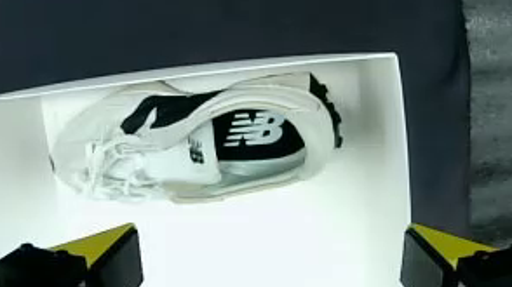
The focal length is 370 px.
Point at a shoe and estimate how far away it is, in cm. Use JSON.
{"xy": [155, 140], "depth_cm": 29.2}
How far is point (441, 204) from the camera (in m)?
0.356
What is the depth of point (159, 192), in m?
0.296
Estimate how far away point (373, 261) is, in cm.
34.2
